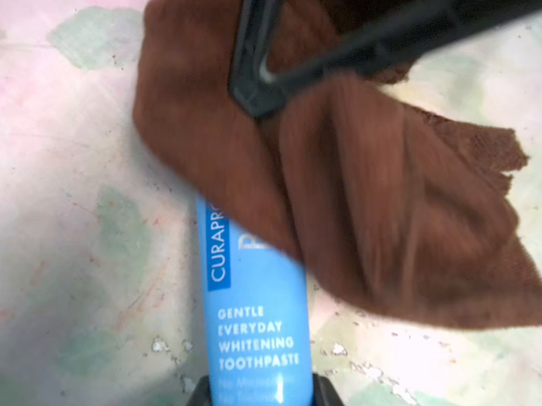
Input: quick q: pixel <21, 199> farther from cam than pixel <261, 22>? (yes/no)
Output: yes
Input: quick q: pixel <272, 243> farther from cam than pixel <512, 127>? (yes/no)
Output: no
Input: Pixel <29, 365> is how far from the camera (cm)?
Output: 9.7
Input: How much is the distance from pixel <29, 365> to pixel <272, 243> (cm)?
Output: 9.0
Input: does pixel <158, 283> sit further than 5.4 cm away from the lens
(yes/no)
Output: yes
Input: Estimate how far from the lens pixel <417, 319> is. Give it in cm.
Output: 10.3
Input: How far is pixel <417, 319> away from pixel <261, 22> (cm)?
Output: 10.1
